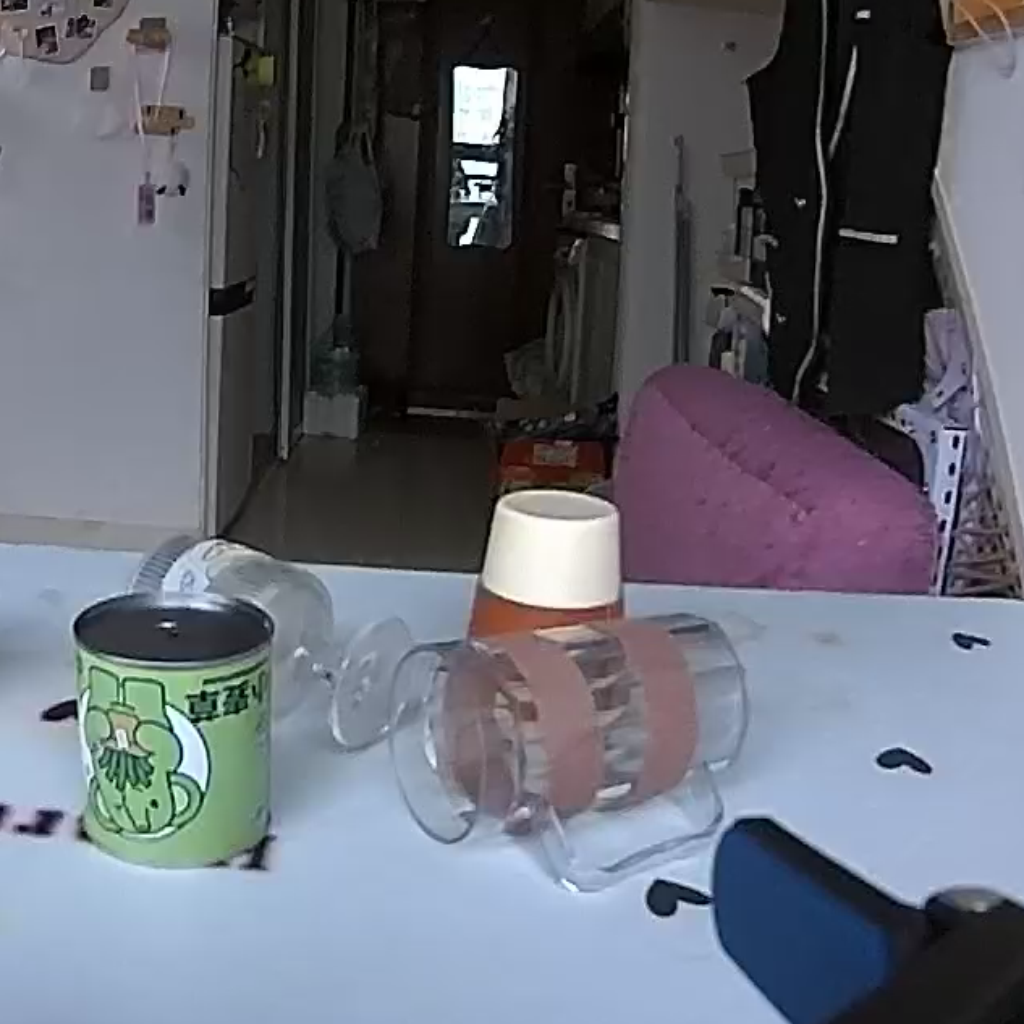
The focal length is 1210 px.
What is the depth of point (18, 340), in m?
2.98
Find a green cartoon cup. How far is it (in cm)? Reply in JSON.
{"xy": [167, 675], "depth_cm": 40.2}
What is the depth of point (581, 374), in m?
3.74
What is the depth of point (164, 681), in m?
0.40
